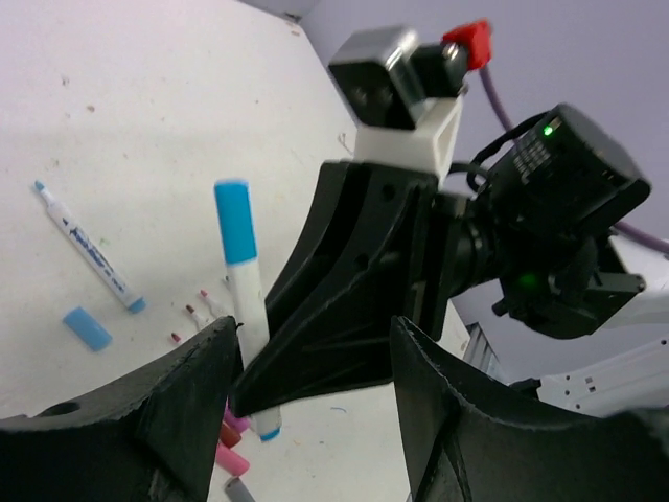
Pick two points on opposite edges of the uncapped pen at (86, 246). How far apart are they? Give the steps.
Real span ≈ 11.0 cm
Edges: (35, 188), (140, 309)
Span in the image = √((140 − 35)² + (309 − 188)²) = 160 px
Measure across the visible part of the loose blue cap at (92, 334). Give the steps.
Real span ≈ 3.2 cm
Edges: (70, 311), (105, 347)
Span in the image = √((105 − 70)² + (347 − 311)²) = 50 px
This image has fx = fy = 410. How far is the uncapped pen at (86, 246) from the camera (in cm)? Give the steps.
Distance from the camera = focal length × real span / span in the image = 410 × 11.0 / 160 = 28.2 cm
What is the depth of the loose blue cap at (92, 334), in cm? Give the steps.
Distance from the camera = focal length × real span / span in the image = 410 × 3.2 / 50 = 26.2 cm
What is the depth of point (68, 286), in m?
0.271
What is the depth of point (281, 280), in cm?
19.2
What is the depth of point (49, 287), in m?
0.262
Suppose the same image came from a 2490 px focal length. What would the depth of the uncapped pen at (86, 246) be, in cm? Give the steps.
Distance from the camera = focal length × real span / span in the image = 2490 × 11.0 / 160 = 171.2 cm
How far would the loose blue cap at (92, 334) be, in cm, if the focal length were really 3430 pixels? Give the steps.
Distance from the camera = focal length × real span / span in the image = 3430 × 3.2 / 50 = 219.5 cm
